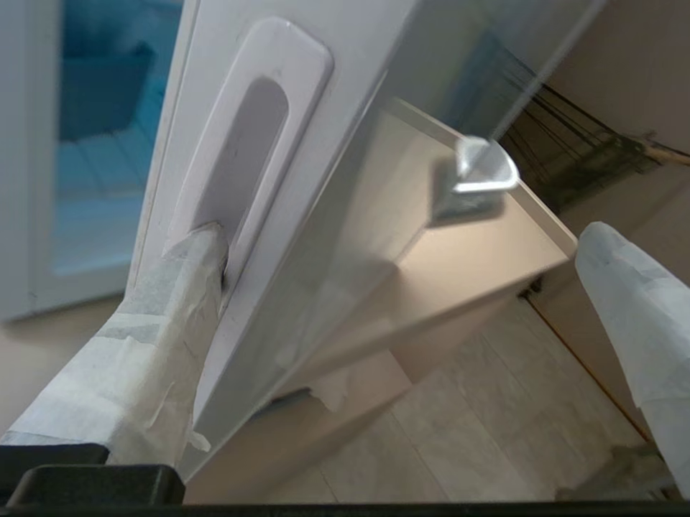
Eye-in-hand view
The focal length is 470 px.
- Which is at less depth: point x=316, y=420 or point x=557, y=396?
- Point x=316, y=420.
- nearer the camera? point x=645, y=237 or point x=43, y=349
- Point x=43, y=349.
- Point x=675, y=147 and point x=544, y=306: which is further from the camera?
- Point x=544, y=306.
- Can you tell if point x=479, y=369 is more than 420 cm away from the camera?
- No.
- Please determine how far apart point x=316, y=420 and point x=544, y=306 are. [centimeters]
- 155 cm.
